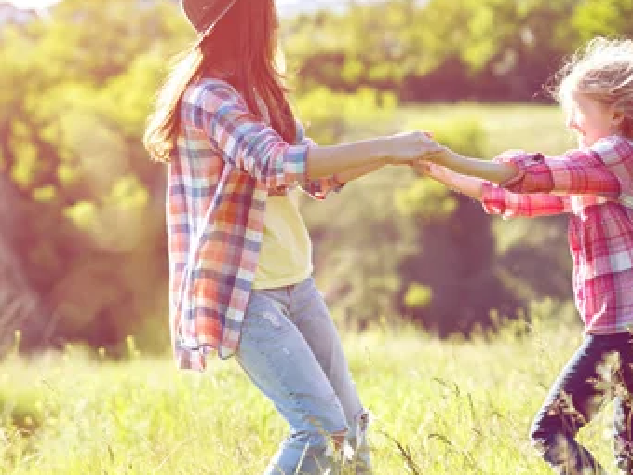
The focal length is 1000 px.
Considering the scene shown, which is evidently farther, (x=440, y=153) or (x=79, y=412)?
(x=79, y=412)

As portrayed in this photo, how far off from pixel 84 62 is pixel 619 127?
40029 millimetres

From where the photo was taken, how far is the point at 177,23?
138 feet

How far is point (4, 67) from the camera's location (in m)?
38.0

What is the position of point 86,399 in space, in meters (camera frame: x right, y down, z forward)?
(-1.02, 0.72, 4.45)

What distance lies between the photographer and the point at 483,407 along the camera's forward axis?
165 inches

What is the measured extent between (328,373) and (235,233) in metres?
0.57

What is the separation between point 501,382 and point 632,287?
254cm

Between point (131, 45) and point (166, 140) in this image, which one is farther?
point (131, 45)

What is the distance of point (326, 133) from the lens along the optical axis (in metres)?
37.9

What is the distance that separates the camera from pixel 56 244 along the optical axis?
35147 mm

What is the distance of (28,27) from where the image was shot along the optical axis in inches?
1656

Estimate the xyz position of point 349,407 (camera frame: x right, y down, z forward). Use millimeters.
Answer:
(101, 535, 3219)

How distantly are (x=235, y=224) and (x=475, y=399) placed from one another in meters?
1.85

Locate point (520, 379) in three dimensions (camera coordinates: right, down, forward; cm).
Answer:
(92, 64, 467)

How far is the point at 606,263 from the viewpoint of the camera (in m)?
3.20

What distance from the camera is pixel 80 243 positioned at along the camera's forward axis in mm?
35255

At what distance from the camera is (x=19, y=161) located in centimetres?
3631

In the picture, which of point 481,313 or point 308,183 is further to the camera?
point 481,313

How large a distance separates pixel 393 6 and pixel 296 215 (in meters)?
40.7

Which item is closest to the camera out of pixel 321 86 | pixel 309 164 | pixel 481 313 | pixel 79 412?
pixel 309 164

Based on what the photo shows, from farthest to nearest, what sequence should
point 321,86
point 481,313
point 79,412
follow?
point 321,86 > point 481,313 > point 79,412

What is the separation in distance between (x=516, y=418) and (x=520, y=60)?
38682mm
